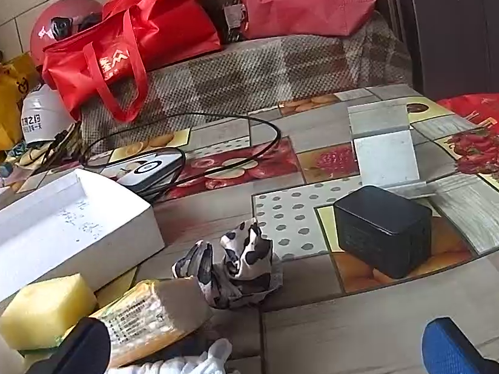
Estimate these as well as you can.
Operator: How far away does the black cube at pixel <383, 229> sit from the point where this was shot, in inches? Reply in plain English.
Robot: In this image, the depth of the black cube at pixel <383, 229> is roughly 8.8 inches.
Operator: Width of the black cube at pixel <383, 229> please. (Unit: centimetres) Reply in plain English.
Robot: Edge to edge, the black cube at pixel <383, 229> spans 5.1 centimetres.
